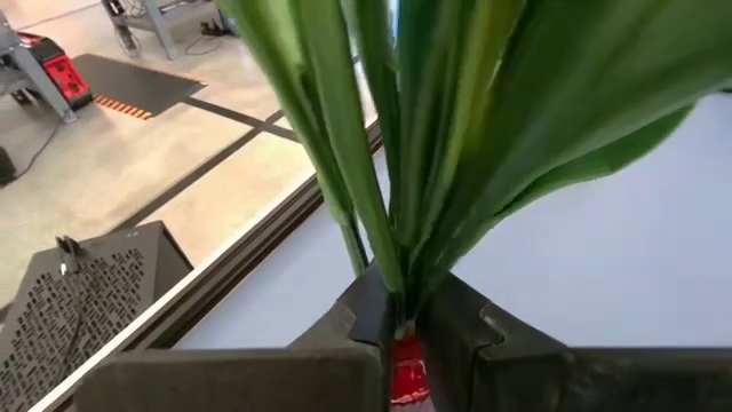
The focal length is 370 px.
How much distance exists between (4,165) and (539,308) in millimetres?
2687

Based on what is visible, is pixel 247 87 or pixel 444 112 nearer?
pixel 444 112

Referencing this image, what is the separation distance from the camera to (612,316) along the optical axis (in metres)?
0.26

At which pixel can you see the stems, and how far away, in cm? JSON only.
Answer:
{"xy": [410, 183], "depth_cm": 7.9}

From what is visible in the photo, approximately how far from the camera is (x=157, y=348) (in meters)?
0.27

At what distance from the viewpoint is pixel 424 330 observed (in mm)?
84

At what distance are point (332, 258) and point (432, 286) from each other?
0.800 feet

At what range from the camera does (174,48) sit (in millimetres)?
2926

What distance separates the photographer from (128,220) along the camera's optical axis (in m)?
1.65

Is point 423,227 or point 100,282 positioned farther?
point 100,282

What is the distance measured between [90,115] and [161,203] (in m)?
1.23

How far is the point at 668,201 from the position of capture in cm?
33.1

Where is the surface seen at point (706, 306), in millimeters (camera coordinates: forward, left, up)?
(260, -239, -68)

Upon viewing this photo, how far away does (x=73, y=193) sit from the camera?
1.82 meters

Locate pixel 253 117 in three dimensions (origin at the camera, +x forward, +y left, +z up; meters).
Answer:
(2.162, 0.681, 0.540)

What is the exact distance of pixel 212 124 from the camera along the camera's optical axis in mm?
2150

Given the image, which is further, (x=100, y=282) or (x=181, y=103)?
(x=181, y=103)

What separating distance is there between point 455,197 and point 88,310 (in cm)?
76.7
